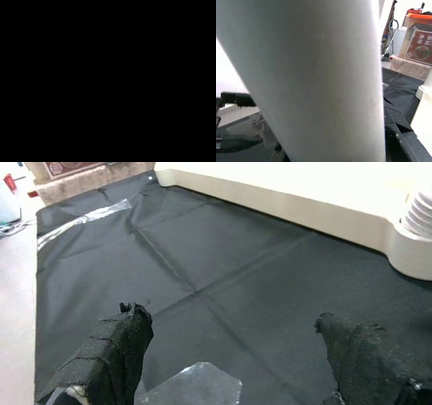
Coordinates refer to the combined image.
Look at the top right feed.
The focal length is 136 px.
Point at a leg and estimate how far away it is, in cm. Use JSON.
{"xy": [307, 77], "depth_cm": 4.5}
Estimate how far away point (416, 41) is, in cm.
68.6
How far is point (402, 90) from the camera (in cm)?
56.1
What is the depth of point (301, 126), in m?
0.05
